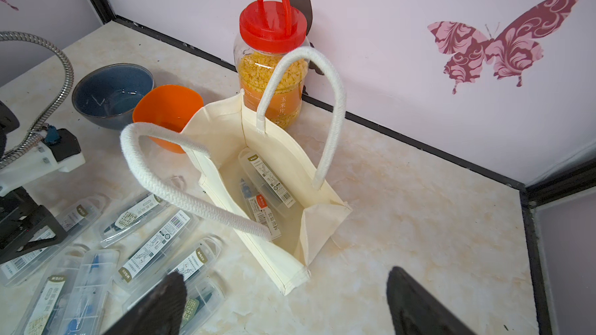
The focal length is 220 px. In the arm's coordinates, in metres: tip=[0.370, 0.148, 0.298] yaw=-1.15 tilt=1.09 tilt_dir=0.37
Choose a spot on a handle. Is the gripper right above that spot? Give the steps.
Handle: at (321, 61)
Where the gripper would land: (269, 315)
Error right in the image: about 0.030 m
Error up in the image: about 0.167 m
Image right, in the arm's axes = (cos(yaw), sin(yaw)) = (cos(-1.15), sin(-1.15)) = (0.408, -0.913)
Image up, in the arm's axes = (-sin(yaw), cos(yaw)) = (0.913, 0.408)
Move = error right * image right + error up * image up = 0.030 * (0.408, -0.913) + 0.167 * (0.913, 0.408) = (0.165, 0.041) m
Target = tip + move = (0.370, 0.148) + (0.165, 0.041) = (0.535, 0.189) m
Distance to move = sqrt(0.165^2 + 0.041^2) = 0.170 m
Lined up (within 0.02 m)? 0.170 >= 0.02, so no
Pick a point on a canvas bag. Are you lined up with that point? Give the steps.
Canvas bag: at (226, 127)
Where the gripper would land: (269, 315)
Error right in the image: about -0.086 m
Error up in the image: about 0.230 m
Image right, in the arm's axes = (cos(yaw), sin(yaw)) = (cos(-1.15), sin(-1.15)) = (0.408, -0.913)
Image up, in the arm's axes = (-sin(yaw), cos(yaw)) = (0.913, 0.408)
Move = error right * image right + error up * image up = -0.086 * (0.408, -0.913) + 0.230 * (0.913, 0.408) = (0.175, 0.172) m
Target = tip + move = (0.370, 0.148) + (0.175, 0.172) = (0.545, 0.320) m
Distance to move = sqrt(0.175^2 + 0.172^2) = 0.245 m
Lined up (within 0.02 m)? 0.245 >= 0.02, so no
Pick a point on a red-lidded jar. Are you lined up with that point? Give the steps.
Red-lidded jar: at (272, 25)
Where the gripper would land: (269, 315)
Error right in the image: about -0.018 m
Error up in the image: about 0.336 m
Image right, in the arm's axes = (cos(yaw), sin(yaw)) = (cos(-1.15), sin(-1.15)) = (0.408, -0.913)
Image up, in the arm's axes = (-sin(yaw), cos(yaw)) = (0.913, 0.408)
Move = error right * image right + error up * image up = -0.018 * (0.408, -0.913) + 0.336 * (0.913, 0.408) = (0.299, 0.154) m
Target = tip + move = (0.370, 0.148) + (0.299, 0.154) = (0.669, 0.302) m
Distance to move = sqrt(0.299^2 + 0.154^2) = 0.336 m
Lined up (within 0.02 m)? 0.336 >= 0.02, so no
